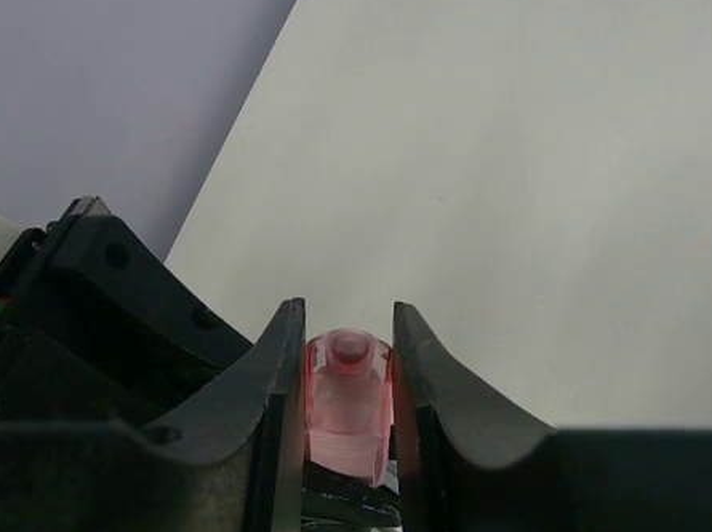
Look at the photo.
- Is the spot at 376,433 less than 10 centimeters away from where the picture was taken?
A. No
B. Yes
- A
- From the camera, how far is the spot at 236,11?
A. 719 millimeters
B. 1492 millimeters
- A
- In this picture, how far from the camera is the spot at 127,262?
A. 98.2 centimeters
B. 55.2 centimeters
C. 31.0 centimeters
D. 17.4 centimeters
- D
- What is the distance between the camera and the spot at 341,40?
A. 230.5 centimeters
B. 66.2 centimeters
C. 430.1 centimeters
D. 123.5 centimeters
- B
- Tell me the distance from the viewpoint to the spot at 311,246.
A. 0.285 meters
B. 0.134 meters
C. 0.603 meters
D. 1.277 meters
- C
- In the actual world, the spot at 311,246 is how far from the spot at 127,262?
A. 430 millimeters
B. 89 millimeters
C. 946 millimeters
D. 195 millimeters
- A
